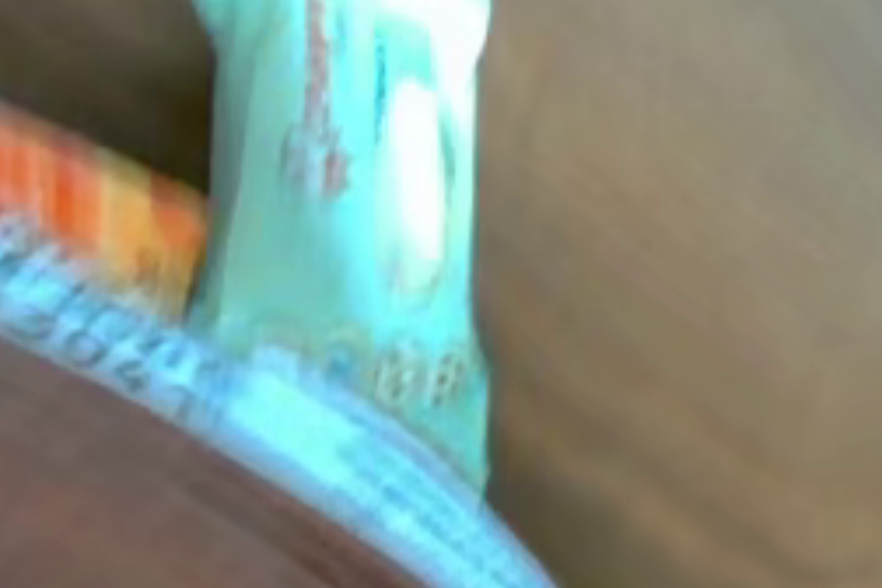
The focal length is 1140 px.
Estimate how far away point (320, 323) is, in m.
0.216
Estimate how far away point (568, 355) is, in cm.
30.5
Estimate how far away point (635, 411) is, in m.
0.319
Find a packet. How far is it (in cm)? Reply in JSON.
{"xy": [344, 22], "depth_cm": 22.5}
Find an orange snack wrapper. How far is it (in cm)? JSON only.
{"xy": [5, 159], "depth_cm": 20.3}
